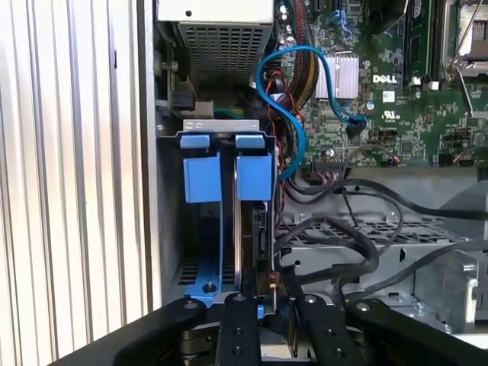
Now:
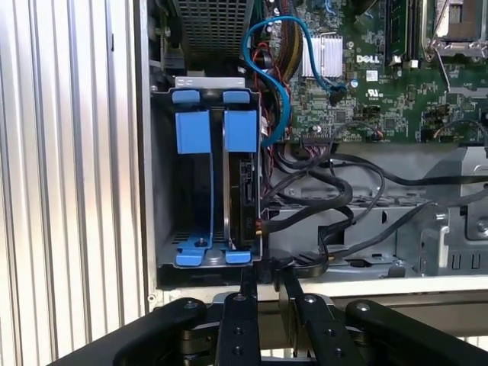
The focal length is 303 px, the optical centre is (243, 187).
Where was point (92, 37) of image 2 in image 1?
[94, 55]
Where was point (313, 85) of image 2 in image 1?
[327, 107]
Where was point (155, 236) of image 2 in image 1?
[162, 292]
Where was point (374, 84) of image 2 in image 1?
[390, 105]
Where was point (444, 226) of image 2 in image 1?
[473, 278]
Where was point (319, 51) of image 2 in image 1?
[333, 71]
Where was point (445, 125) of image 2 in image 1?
[465, 150]
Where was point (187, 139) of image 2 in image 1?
[196, 187]
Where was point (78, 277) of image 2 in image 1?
[81, 304]
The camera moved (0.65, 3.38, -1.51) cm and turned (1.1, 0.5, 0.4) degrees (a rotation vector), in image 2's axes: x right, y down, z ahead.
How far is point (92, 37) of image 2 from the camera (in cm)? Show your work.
Match in image 1: (94, 55)
Lens distortion: small
With the camera's turn undone = (94, 55) rotated by (-1.1, -0.5, -0.4) degrees = (91, 62)
Disparity in y = 62 - 37 = 25 px
Pixels from centre = 62 - 187 = -125 px
Depth = (focal length · move down - pixels from centre · move ahead) / disparity = (303 · 3.38 - (-125) · (-1.51)) / 25 = (1024.14 - 188.75) / 25 = 835.39 / 25 = 33.4 cm
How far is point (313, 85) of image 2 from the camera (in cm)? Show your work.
Match in image 1: (327, 107)
Lens distortion: small
With the camera's turn undone = (327, 107) rotated by (-1.1, -0.5, -0.4) degrees = (323, 113)
Disparity in y = 113 - 85 = 28 px
Pixels from centre = 113 - 187 = -74 px
Depth = (focal length · move down - pixels from centre · move ahead) / disparity = (303 · 3.38 - (-74) · (-1.51)) / 28 = (1024.14 - 111.74) / 28 = 912.4 / 28 = 32.6 cm
